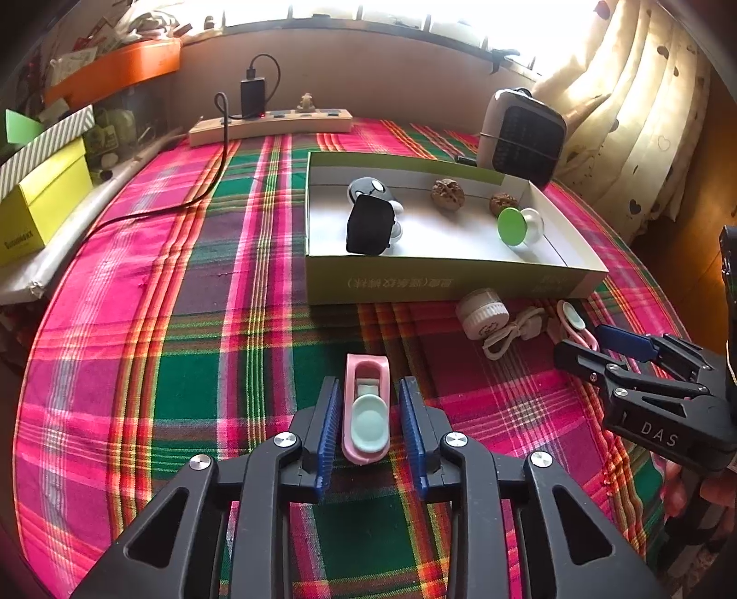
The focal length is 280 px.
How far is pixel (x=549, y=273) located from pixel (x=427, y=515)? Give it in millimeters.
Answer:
162 millimeters.
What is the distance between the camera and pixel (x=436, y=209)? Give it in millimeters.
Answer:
238 millimeters.
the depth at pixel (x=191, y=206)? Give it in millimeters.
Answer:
206 millimeters.
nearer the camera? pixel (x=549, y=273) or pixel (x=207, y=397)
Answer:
Pixel (x=207, y=397).
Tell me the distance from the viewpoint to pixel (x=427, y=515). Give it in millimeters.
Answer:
96 millimeters.
